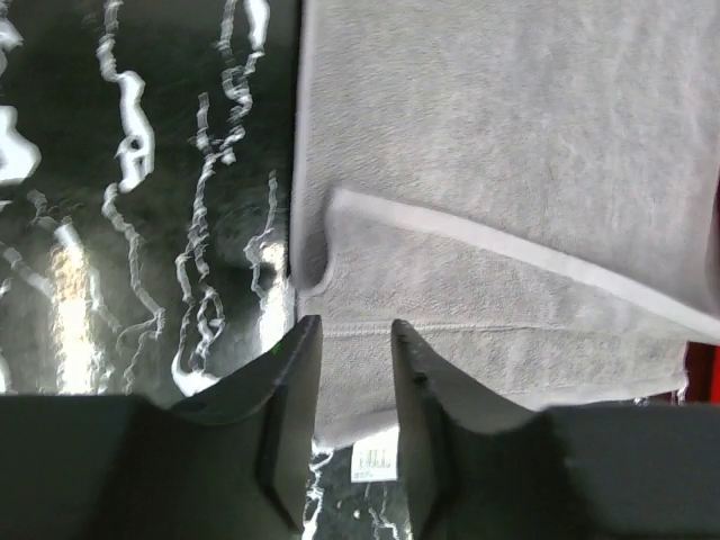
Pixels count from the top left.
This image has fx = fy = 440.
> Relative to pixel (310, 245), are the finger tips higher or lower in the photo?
Lower.
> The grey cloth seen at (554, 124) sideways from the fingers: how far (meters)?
Right: 0.132 m.
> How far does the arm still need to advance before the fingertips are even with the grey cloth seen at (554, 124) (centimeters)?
About 18.9 cm.
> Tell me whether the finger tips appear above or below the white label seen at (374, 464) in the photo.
Above.
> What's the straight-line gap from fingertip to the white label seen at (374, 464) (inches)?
About 6.2 in.
